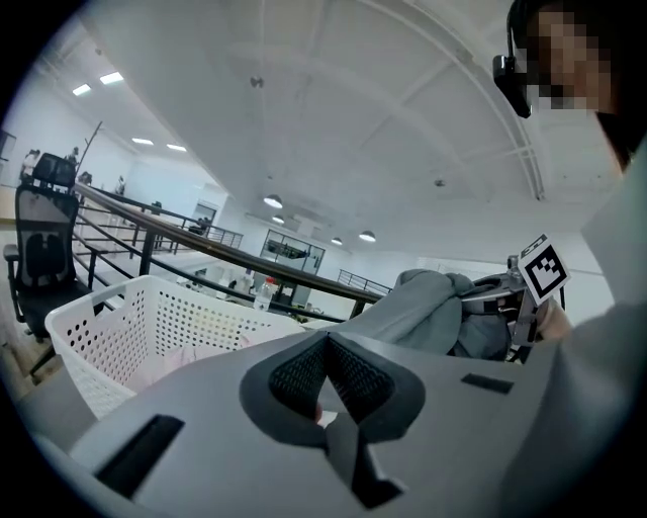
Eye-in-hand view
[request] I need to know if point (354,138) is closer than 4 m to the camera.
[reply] Yes
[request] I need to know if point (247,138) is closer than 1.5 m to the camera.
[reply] No
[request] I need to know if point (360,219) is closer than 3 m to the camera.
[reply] No
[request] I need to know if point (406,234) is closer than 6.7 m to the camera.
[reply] Yes
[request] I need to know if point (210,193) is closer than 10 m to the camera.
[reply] Yes
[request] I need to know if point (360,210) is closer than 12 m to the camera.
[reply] Yes
